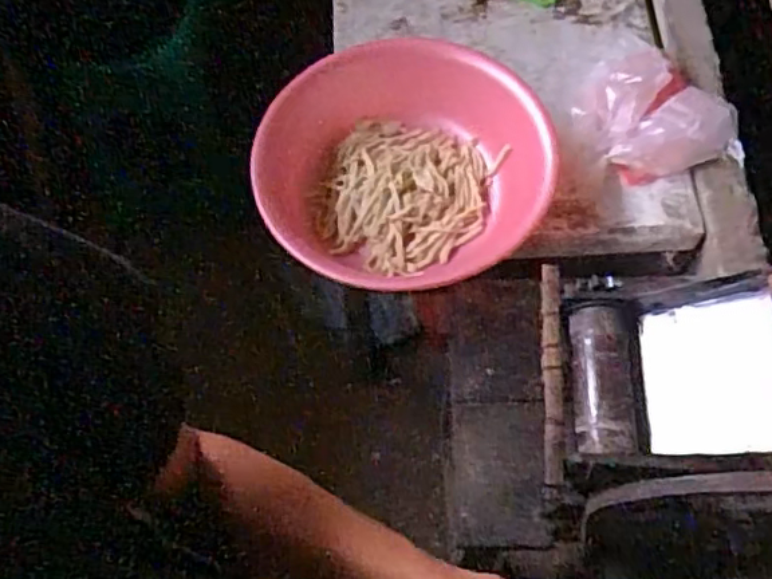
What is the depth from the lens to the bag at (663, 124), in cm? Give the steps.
Edges: (596, 64), (720, 157)
Physical span across the line of sight ≈ 23.7 cm
Span in pixels = √((720 − 596)² + (157 − 64)²) = 155 px
Focal length ≈ 750 px
Distance from the camera = focal length × physical span / span in pixels = 750 × 23.7 / 155 = 114.7 cm
